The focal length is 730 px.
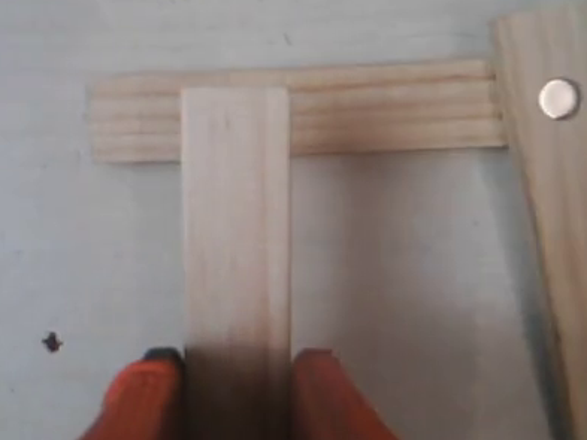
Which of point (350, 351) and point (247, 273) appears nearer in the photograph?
point (247, 273)

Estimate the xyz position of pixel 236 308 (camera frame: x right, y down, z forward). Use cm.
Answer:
(-0.9, 1.3, 11.1)

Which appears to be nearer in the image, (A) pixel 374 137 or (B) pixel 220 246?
(B) pixel 220 246

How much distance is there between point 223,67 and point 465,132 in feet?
0.17

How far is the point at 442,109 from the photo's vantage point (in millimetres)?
151

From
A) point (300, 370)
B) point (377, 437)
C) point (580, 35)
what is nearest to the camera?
point (377, 437)

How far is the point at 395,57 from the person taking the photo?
0.513 feet

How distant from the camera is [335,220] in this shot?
157 millimetres

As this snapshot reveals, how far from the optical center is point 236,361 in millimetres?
110

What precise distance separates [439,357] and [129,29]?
0.10 metres

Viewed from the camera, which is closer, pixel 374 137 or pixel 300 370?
pixel 300 370

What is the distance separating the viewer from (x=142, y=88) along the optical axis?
0.490ft

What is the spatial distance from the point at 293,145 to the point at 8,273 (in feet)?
0.22

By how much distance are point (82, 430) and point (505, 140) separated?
10.7 centimetres

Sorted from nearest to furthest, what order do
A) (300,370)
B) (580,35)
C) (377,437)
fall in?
(377,437), (300,370), (580,35)

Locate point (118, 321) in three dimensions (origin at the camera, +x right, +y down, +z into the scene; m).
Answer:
(-0.037, 0.022, 0.155)

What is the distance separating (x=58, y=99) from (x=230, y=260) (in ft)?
0.21

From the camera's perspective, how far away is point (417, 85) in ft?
0.49

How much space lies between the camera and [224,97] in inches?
4.34

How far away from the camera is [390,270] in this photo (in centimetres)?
15.8

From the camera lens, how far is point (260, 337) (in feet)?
0.37

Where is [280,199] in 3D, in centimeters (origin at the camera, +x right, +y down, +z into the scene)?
(-0.2, -0.3, 11.1)
